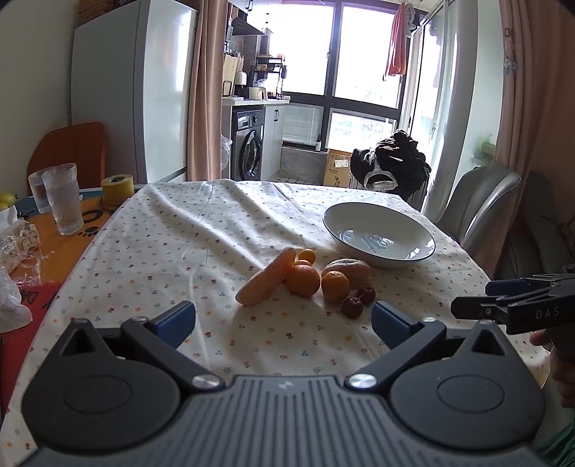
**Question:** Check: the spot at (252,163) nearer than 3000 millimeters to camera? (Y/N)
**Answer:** Y

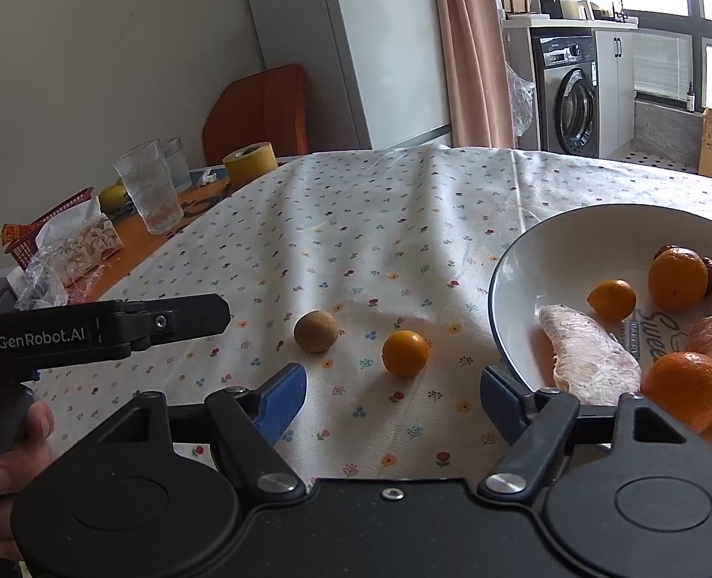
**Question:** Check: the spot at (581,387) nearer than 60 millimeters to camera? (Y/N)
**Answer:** N

